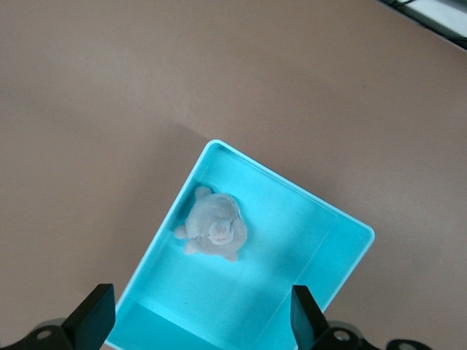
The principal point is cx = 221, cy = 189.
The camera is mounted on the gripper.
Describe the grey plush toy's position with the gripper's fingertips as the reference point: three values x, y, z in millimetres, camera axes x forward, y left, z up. (232, -2, 8)
